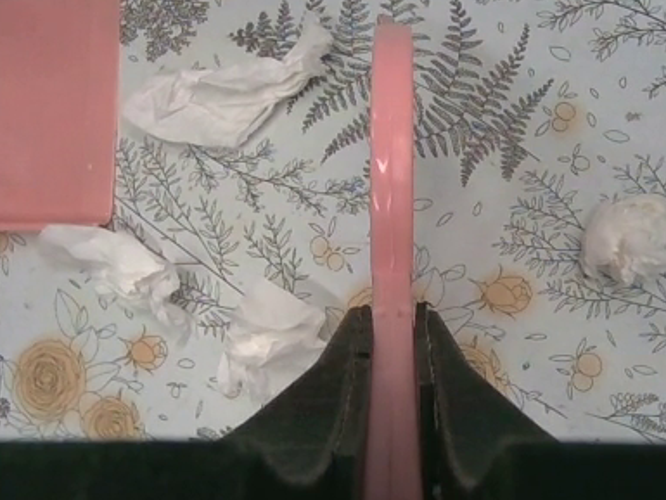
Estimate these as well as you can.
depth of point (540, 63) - 29.3 cm
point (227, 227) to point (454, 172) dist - 11.1 cm
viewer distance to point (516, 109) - 29.4 cm
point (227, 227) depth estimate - 33.0 cm
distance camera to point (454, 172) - 30.0 cm
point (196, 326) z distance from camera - 32.9 cm
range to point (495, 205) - 29.3 cm
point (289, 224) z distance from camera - 32.1 cm
